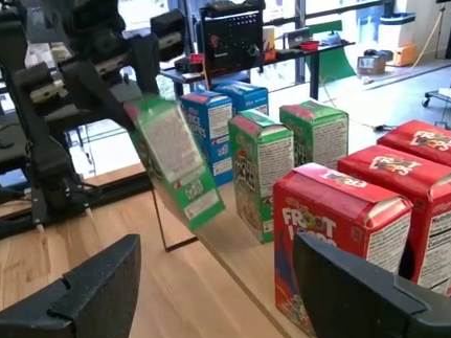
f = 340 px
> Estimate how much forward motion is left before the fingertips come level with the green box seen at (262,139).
It's 21.3cm.
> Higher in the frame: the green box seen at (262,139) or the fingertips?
In the frame, the green box seen at (262,139) appears higher than the fingertips.
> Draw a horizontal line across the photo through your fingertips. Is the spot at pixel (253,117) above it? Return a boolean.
True.
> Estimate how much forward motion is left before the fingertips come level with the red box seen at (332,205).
It's 8.9cm.
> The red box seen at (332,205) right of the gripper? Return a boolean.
true
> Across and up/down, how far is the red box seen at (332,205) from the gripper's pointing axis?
You'd move 7.4cm to the right and 2.4cm down.
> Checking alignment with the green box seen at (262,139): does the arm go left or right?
The green box seen at (262,139)? right.
